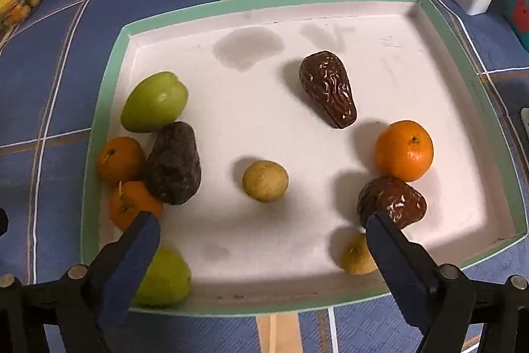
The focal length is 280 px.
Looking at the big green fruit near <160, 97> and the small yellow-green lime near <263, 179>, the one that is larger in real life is the big green fruit.
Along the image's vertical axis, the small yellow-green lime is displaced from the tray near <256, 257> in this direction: up.
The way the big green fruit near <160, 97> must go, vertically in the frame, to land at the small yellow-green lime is down.
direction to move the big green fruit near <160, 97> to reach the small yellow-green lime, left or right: right
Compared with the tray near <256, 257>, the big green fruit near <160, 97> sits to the left in the photo.
